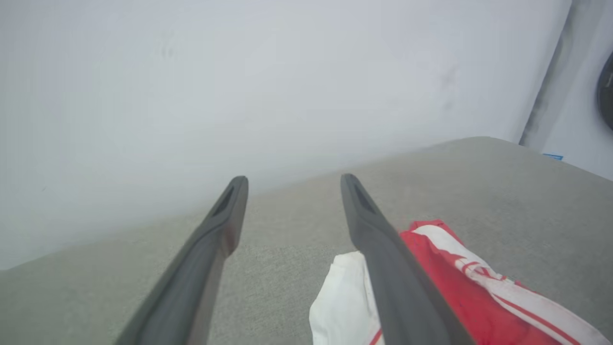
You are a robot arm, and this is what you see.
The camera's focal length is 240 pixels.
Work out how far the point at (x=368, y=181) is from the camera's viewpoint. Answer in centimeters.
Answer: Around 44.9 centimetres.
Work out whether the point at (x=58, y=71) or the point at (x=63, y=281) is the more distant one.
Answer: The point at (x=58, y=71).
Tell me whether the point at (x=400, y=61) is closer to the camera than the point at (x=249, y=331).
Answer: No.
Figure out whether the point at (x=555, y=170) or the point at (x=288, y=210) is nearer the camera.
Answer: The point at (x=288, y=210).
